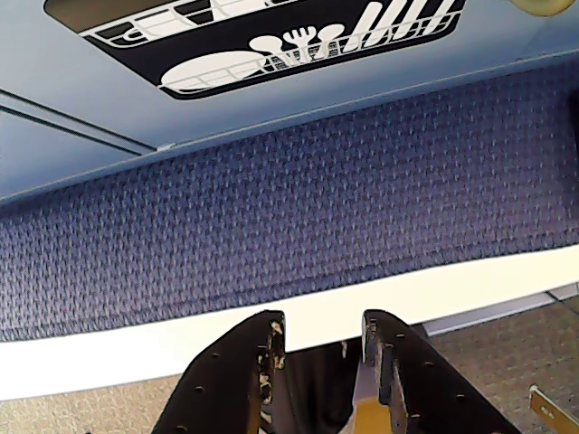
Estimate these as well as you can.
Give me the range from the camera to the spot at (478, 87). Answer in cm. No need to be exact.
32
